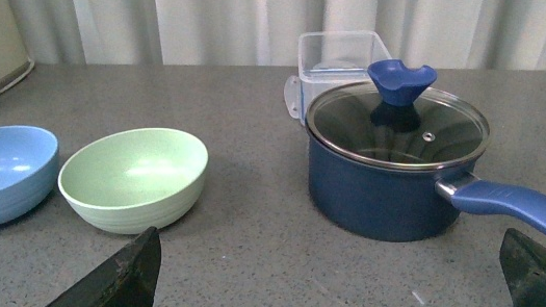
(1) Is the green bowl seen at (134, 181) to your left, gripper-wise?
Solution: Yes
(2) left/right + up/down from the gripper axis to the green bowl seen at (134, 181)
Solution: 17.0 centimeters left; 18.0 centimeters down.
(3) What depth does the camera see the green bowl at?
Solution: About 43.3 centimeters.
